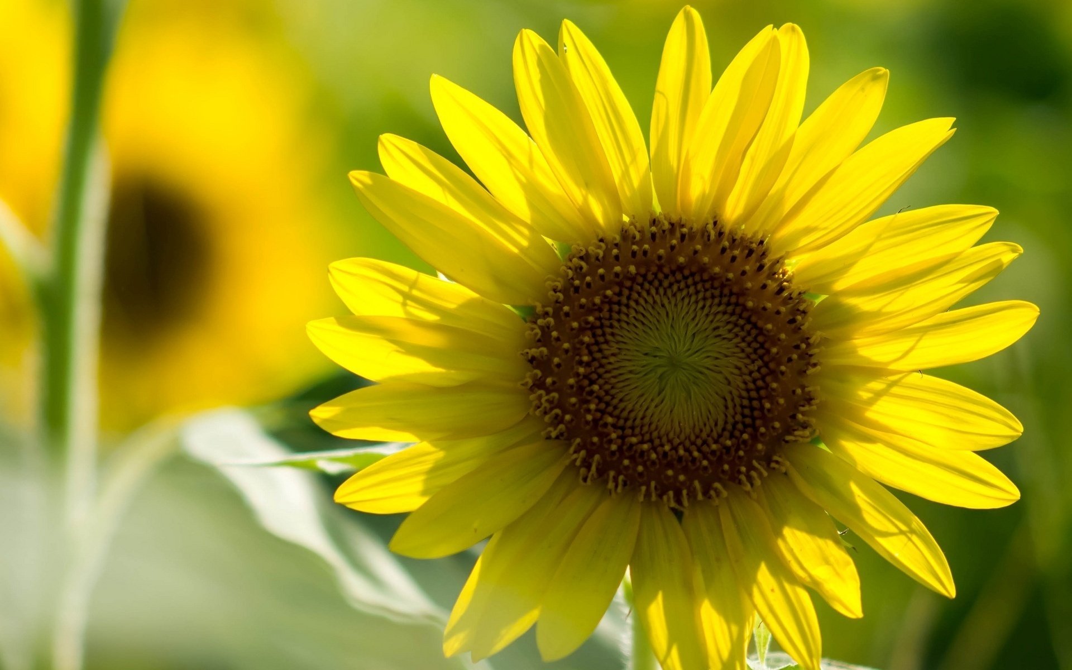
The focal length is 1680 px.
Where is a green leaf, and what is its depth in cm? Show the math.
Location: (306, 515)
Edge pixels: (194, 418), (443, 624)
Size in the image = sqrt((443 - 194)^2 + (624 - 418)^2) = 323 px
Real size: about 7.9 cm
Depth = focal length * real size / size in the image = 1680 * 7.9 / 323 = 41.1 cm
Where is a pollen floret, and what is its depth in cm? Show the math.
Location: (672, 362)
Edge pixels: (533, 316), (814, 406)
Size in the image = sqrt((814 - 533)^2 + (406 - 316)^2) = 295 px
Real size: about 6.8 cm
Depth = focal length * real size / size in the image = 1680 * 6.8 / 295 = 38.7 cm
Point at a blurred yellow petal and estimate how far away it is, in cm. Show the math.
Location: (940, 339)
Edge pixels: (824, 364), (1037, 317)
Size in the image = sqrt((1037 - 824)^2 + (364 - 317)^2) = 218 px
Real size: about 4.7 cm
Depth = focal length * real size / size in the image = 1680 * 4.7 / 218 = 36.2 cm
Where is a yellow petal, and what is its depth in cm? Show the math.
Location: (420, 412)
Edge pixels: (311, 416), (530, 405)
Size in the image = sqrt((530 - 311)^2 + (416 - 405)^2) = 219 px
Real size: about 4.7 cm
Depth = focal length * real size / size in the image = 1680 * 4.7 / 219 = 36.1 cm
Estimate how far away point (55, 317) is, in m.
0.42
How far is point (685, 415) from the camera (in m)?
0.39
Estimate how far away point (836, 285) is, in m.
0.38
